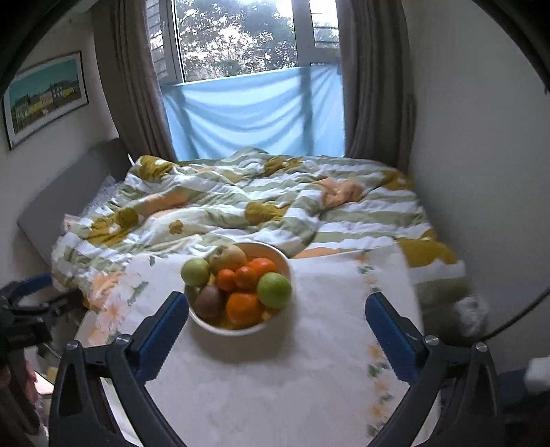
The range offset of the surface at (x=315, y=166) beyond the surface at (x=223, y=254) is 73.5 cm.
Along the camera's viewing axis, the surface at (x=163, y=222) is 82.2 cm out.
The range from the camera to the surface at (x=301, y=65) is 106.5 cm.
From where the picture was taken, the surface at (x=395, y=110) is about 100.4 cm away.
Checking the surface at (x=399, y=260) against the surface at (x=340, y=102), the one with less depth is the surface at (x=399, y=260).
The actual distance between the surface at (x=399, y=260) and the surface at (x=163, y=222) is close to 86.7 cm.
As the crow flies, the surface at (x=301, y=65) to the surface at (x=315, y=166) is 75.6 cm.
